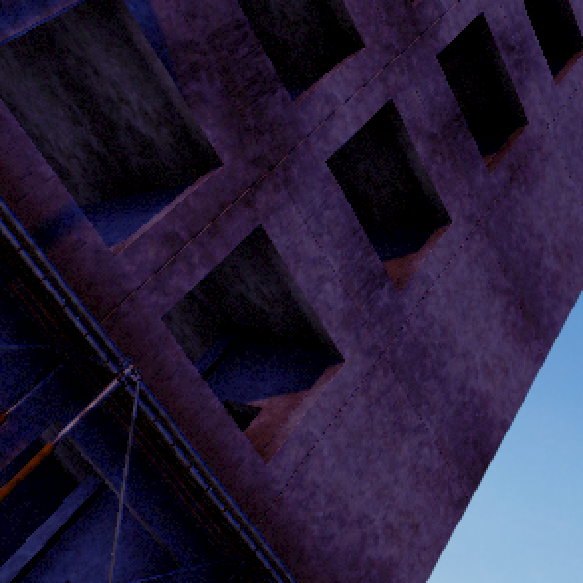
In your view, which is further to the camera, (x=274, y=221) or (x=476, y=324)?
(x=476, y=324)

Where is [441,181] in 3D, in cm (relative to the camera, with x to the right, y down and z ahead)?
(301, -227, 1270)

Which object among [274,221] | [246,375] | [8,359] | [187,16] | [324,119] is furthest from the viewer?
[246,375]

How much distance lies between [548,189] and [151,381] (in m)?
11.2

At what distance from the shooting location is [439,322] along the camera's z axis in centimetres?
1269

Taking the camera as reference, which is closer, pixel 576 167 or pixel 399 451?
pixel 399 451

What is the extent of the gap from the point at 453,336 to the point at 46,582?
852 cm

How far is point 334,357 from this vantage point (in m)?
11.2

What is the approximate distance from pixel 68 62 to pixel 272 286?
18.1 feet

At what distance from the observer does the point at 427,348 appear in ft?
40.9

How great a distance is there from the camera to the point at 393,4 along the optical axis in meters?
11.7

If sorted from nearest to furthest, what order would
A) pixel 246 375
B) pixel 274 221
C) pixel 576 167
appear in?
pixel 274 221 → pixel 246 375 → pixel 576 167

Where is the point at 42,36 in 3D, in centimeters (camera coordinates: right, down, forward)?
(-452, -465, 1093)

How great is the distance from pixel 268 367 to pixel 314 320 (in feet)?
8.33

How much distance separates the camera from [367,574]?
11.5m

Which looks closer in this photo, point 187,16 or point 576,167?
point 187,16

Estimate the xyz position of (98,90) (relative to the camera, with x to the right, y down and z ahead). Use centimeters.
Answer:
(-348, -365, 1098)

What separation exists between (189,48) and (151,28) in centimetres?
63

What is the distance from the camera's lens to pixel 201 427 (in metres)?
9.18

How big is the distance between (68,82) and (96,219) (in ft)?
9.19

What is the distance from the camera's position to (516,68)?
47.7 ft

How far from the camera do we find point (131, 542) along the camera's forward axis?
1078cm

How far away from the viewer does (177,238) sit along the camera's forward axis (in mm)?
8816
